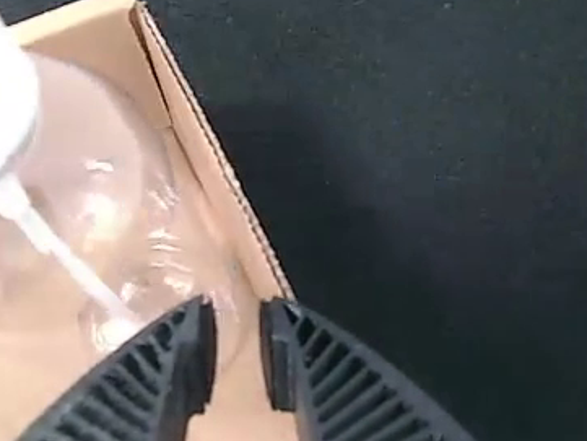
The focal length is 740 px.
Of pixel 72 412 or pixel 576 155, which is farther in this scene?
pixel 576 155

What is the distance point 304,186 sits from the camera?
0.192m

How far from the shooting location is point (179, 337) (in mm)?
118

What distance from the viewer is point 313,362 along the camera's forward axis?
115mm

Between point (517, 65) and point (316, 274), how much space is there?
80mm

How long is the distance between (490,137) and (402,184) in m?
0.027

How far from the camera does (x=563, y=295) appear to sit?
17.9cm

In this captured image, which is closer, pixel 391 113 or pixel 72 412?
pixel 72 412

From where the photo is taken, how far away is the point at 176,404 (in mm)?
109

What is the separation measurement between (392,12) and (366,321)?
0.089m

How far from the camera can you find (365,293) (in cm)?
18.2

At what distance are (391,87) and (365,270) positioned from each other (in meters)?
0.053

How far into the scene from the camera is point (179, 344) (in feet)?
0.381

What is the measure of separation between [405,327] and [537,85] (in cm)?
7.6

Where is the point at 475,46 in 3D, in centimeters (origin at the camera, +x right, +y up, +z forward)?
(5.0, 4.8, 20.4)

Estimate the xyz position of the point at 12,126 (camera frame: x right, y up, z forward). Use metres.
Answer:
(-0.039, 0.013, 0.103)

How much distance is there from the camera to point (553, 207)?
0.613 feet

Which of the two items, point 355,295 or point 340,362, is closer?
point 340,362

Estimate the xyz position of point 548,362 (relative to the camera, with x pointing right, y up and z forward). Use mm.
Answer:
(60, -33, 174)

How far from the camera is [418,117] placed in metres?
0.197

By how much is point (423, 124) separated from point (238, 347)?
7.6 centimetres
